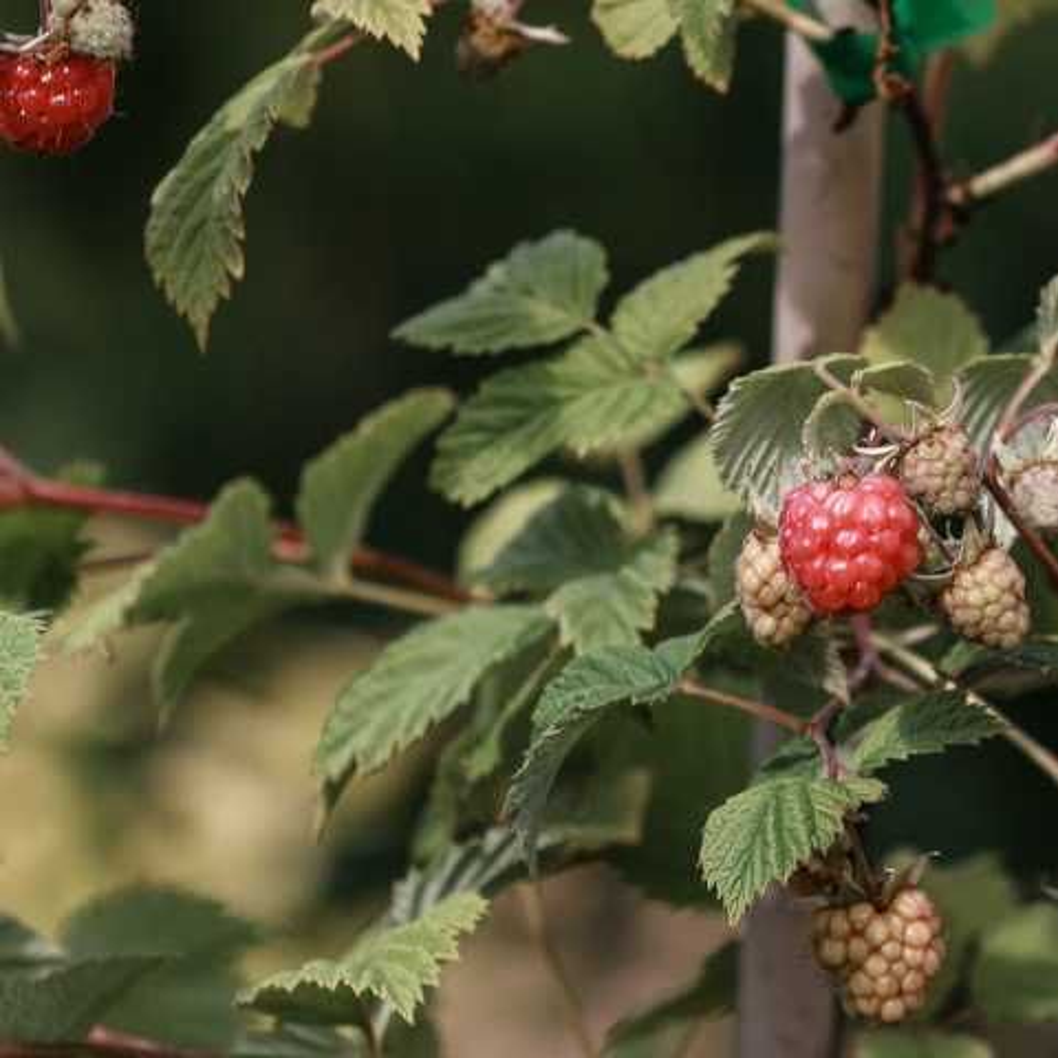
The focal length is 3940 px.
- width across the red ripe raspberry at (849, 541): 1.8cm
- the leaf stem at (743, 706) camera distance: 58.2cm
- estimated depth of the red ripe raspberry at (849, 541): 52.2cm
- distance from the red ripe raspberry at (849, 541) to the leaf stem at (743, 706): 6.7cm
